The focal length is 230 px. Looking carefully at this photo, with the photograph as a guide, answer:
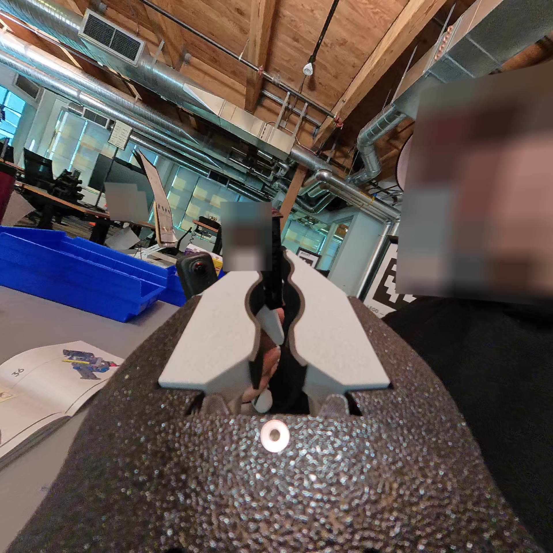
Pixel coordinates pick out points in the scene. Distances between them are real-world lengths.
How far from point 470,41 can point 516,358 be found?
6.814ft

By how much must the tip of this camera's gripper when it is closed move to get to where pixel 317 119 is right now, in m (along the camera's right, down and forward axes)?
(0.689, -2.598, 3.713)

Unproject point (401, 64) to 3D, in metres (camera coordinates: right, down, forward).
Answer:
(1.318, -2.223, 2.438)

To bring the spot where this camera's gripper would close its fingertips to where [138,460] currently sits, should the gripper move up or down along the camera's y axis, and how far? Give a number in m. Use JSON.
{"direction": "down", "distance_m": 0.051}

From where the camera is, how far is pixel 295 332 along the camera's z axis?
80mm

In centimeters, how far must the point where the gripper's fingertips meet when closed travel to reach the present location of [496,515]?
13.1

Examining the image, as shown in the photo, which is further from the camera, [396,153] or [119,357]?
[396,153]

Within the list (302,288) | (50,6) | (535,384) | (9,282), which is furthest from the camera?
(50,6)

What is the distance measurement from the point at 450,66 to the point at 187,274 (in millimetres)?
2269

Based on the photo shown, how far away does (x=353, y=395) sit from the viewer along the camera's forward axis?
62 millimetres

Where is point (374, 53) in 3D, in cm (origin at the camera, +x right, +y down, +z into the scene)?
(101.7, -231.6, 241.2)

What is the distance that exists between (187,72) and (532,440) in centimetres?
502.9

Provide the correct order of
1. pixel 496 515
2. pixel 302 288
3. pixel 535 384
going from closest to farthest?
pixel 496 515
pixel 302 288
pixel 535 384

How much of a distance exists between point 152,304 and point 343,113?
3402 mm

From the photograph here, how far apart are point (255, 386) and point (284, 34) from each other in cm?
386.7

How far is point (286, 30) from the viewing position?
265.3 centimetres

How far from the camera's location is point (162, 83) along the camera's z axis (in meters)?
3.111

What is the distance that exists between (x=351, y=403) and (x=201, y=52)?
4.829 meters

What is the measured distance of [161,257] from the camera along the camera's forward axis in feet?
5.271

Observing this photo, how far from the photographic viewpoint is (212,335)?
0.079 meters

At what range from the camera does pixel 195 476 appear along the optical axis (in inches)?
1.74

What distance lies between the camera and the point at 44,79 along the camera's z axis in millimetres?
4592

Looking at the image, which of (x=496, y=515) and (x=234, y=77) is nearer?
(x=496, y=515)

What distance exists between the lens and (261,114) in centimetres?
392.1

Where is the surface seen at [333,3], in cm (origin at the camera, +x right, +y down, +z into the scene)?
(52.0, -247.8, 210.9)

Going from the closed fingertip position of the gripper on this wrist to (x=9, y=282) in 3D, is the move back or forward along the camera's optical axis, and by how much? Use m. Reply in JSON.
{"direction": "forward", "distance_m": 0.292}

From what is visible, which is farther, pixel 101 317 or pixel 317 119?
pixel 317 119
